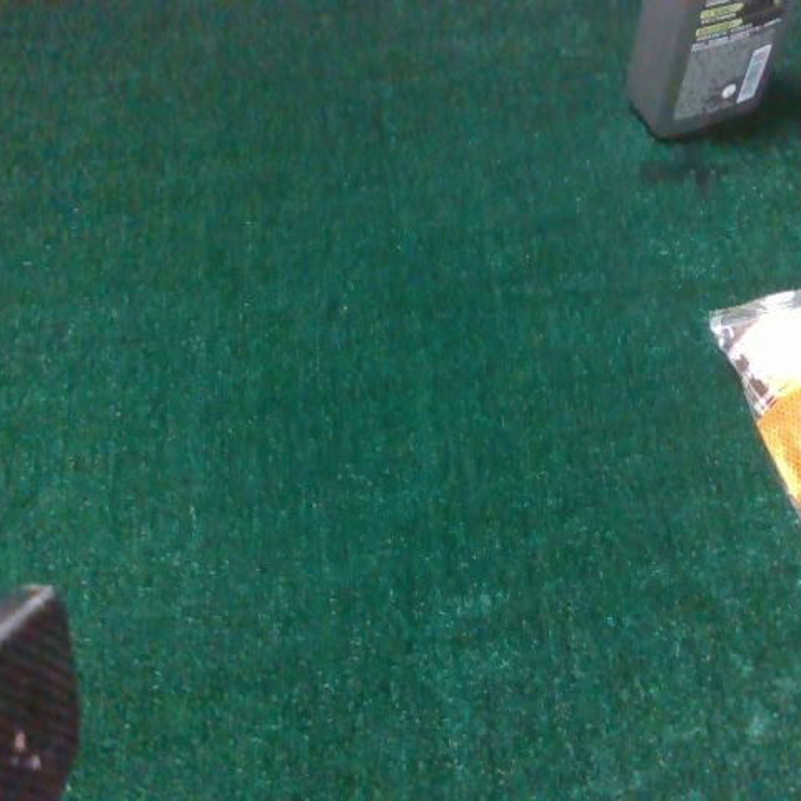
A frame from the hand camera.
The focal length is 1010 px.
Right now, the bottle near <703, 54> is 42 cm from the gripper tips.
